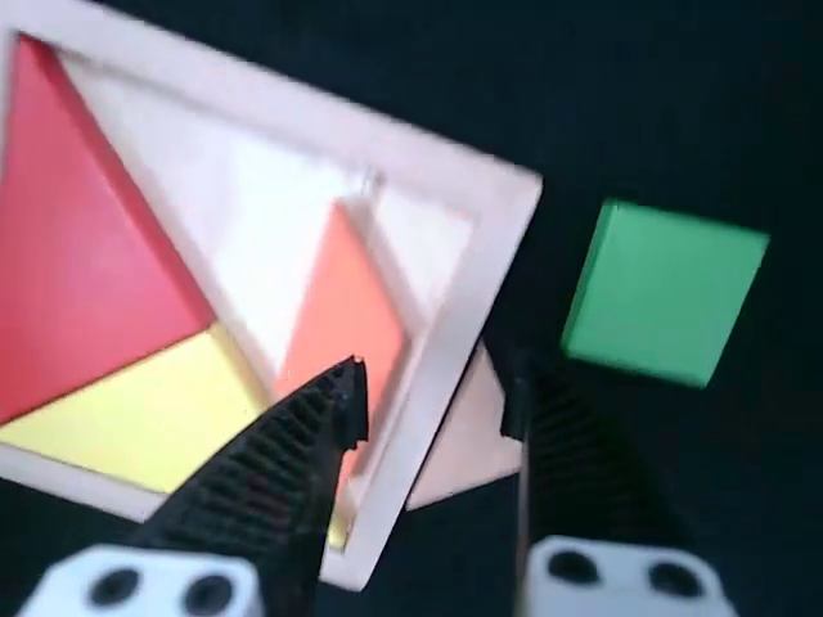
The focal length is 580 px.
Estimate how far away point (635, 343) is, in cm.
13.9
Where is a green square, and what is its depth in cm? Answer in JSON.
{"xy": [662, 289], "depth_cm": 13.5}
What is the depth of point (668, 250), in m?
0.132
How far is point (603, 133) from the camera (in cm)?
13.3
